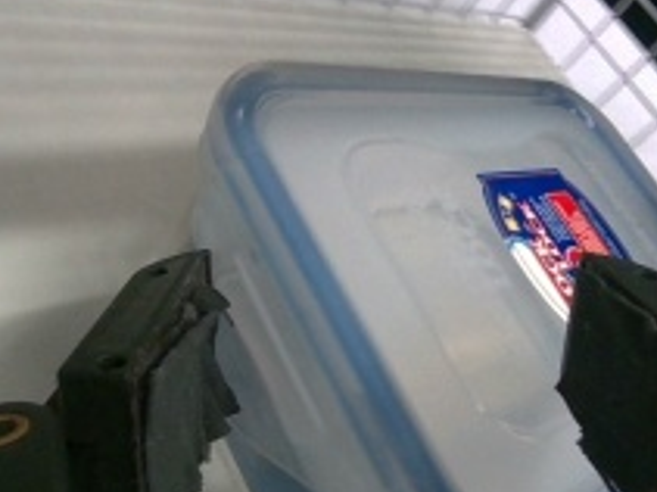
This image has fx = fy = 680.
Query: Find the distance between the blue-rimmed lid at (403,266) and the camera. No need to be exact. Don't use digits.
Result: Ten centimetres.
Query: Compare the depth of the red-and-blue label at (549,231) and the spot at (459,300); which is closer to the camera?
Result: The spot at (459,300).
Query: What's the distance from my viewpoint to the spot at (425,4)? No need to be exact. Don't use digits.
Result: Twenty-eight centimetres.
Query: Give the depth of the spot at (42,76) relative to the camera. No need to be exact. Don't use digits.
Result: Sixteen centimetres.
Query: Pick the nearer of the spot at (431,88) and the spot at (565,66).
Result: The spot at (431,88).
